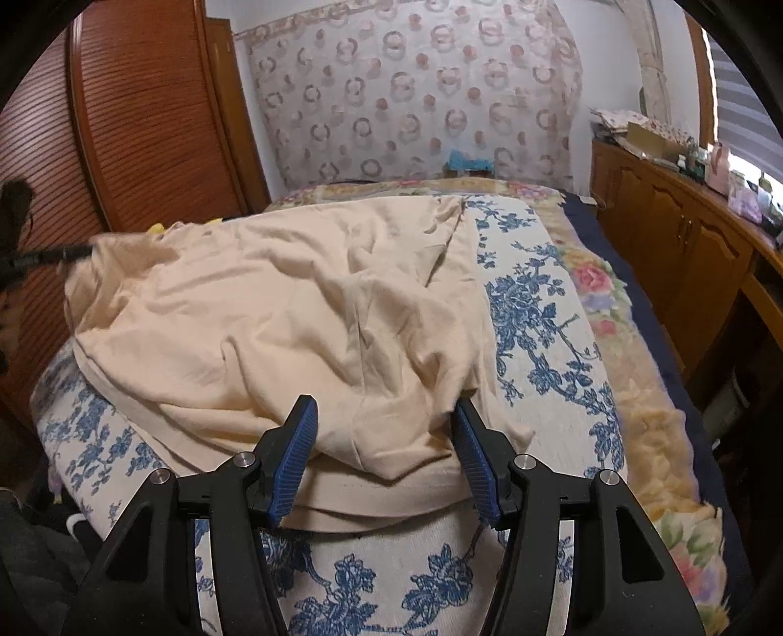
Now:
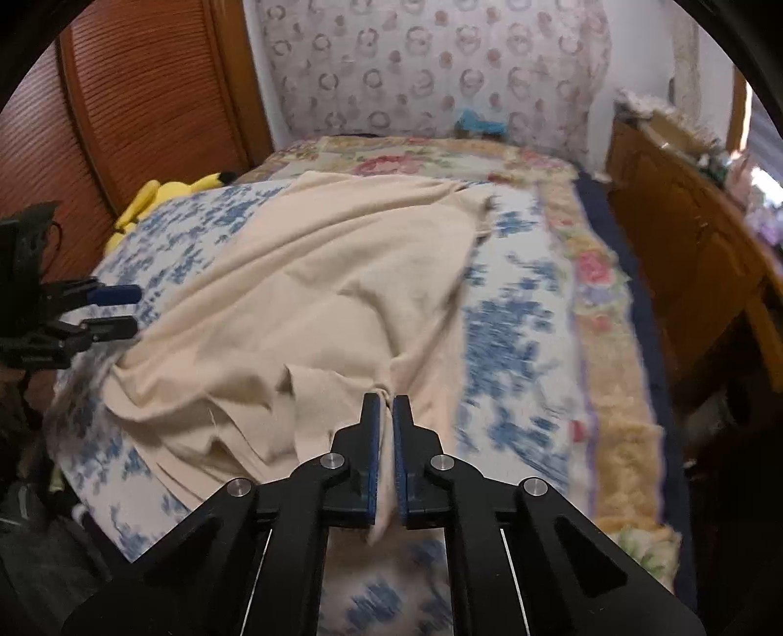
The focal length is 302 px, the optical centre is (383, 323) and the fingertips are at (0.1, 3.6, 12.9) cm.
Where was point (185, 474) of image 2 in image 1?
[200, 456]
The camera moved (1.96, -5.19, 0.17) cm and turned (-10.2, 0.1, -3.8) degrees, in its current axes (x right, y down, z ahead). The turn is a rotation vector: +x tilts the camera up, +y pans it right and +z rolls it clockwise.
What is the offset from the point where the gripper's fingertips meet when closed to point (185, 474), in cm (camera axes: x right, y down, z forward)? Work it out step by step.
Same point in image 1: (200, 456)
Lens distortion: too large to triangulate
Depth by eye ~ 13.7 cm
Right of the camera ~ -12.0 cm
Down from the camera ~ 9.2 cm
From the fingertips = (right, down, depth) - fingertips = (-12.0, 9.2, 13.7) - (0.1, 3.6, 12.9) = (-12.1, 5.6, 0.8) cm
If I closed now, would that point be between the fingertips? no
